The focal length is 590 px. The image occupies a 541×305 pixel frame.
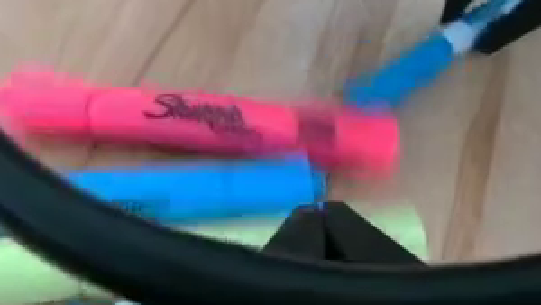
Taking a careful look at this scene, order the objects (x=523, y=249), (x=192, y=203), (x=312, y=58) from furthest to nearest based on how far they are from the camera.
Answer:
(x=312, y=58) > (x=523, y=249) > (x=192, y=203)

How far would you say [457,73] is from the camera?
0.209 meters

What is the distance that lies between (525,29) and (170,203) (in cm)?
13.2

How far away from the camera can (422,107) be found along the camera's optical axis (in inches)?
7.90

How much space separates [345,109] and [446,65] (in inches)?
1.80

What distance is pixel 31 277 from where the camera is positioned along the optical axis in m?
0.148

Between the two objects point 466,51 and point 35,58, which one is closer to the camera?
point 35,58

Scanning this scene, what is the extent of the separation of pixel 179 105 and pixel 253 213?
40 millimetres

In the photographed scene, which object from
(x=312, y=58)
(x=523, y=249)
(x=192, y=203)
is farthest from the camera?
(x=312, y=58)

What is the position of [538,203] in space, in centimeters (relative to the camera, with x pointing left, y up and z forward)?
(-8.7, -1.6, 19.0)

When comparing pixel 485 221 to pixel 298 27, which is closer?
pixel 485 221

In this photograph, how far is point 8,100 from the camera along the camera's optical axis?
0.174 meters

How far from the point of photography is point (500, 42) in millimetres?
206

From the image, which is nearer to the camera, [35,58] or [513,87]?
[35,58]

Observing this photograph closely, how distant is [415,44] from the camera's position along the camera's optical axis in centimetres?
21.1

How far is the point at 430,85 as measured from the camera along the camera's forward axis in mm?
205

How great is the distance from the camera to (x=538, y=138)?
7.91 inches

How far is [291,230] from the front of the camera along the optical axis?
0.298 feet

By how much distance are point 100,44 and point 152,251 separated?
0.165m

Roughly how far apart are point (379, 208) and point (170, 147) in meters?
0.067

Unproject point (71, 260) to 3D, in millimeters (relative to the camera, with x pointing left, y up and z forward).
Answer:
(15, -8, 44)

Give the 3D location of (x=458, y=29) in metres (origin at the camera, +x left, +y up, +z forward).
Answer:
(-0.067, 0.044, 0.206)

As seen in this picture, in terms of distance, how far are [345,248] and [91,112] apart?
11.2cm
